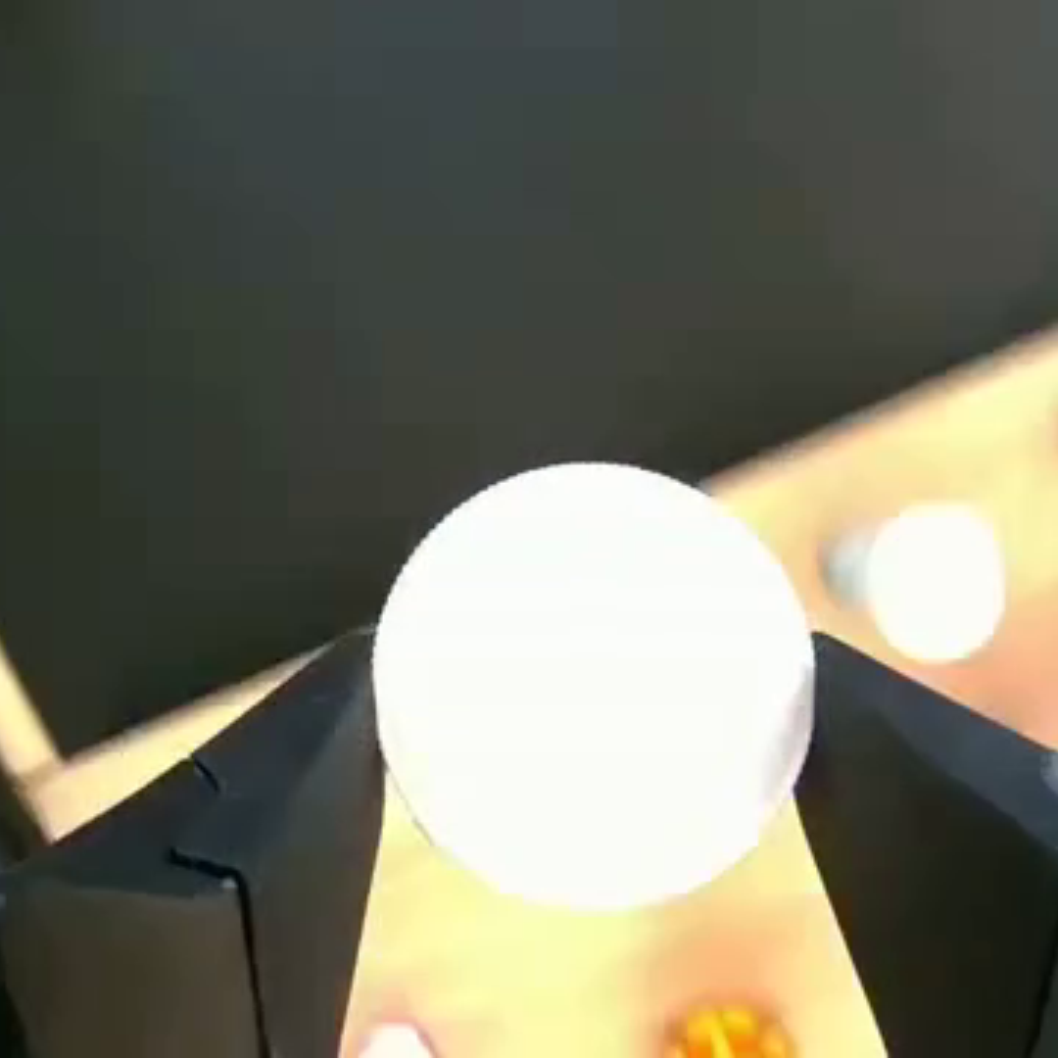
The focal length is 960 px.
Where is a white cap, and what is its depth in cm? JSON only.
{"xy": [592, 648], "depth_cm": 9.8}
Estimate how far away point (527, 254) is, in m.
0.307
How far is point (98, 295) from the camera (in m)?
0.326
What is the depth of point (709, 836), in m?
0.095
